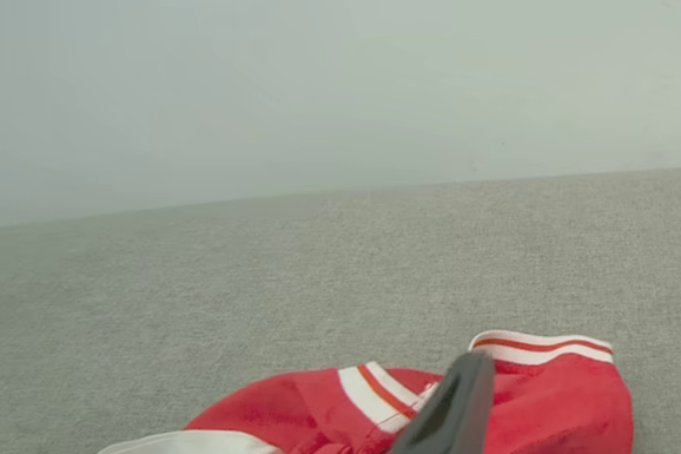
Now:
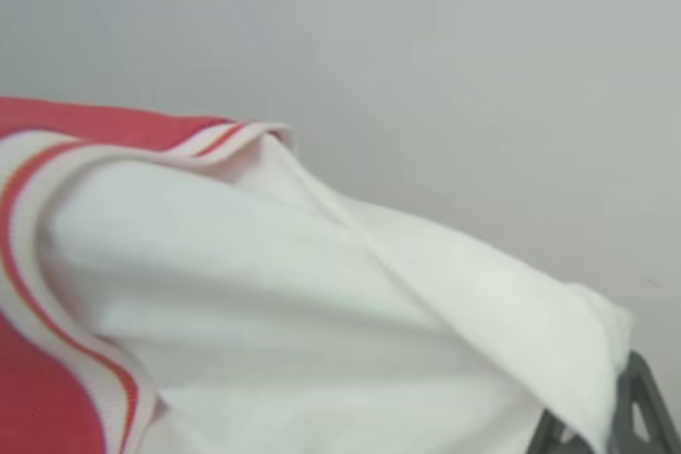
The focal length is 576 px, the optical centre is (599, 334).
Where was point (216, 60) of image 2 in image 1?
out of view
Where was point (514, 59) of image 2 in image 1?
out of view
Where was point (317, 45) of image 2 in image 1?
out of view
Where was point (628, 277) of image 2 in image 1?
out of view
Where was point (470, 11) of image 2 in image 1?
out of view
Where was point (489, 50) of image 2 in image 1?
out of view
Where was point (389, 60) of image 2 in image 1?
out of view
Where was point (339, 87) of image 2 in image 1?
out of view
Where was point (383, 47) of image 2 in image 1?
out of view
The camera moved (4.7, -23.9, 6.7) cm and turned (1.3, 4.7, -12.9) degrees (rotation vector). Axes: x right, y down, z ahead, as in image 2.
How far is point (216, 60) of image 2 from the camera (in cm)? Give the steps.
Match in image 1: out of view, so can't triangulate
Depth ≈ 37.2 cm
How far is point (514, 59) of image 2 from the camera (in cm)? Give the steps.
Match in image 1: out of view, so can't triangulate
Depth ≈ 36.4 cm
